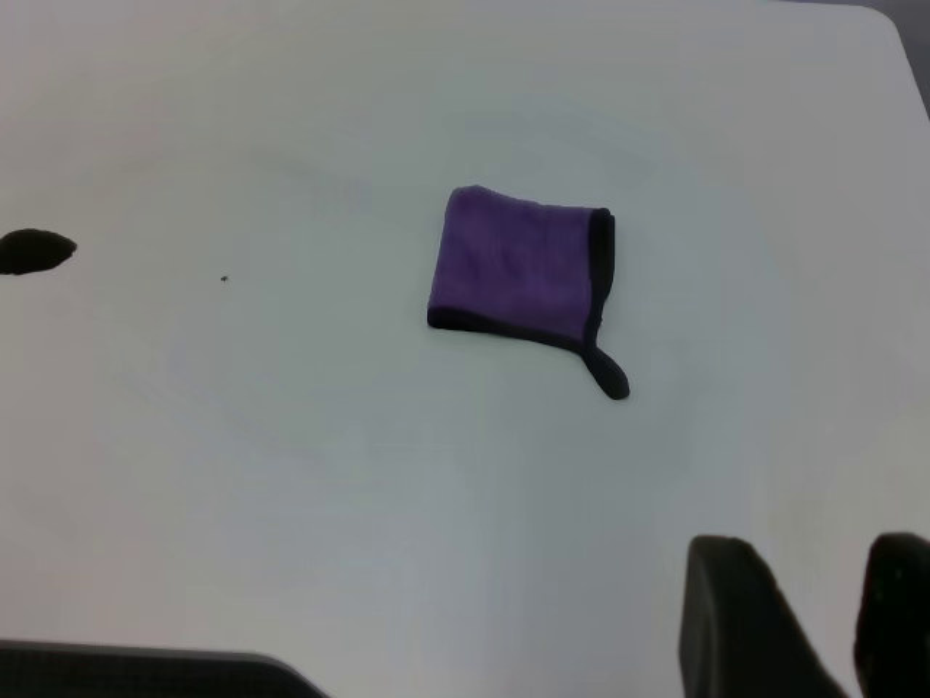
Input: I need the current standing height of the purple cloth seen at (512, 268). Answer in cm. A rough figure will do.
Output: 2 cm
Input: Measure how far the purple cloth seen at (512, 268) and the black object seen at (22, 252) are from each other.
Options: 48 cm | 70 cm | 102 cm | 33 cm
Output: 33 cm
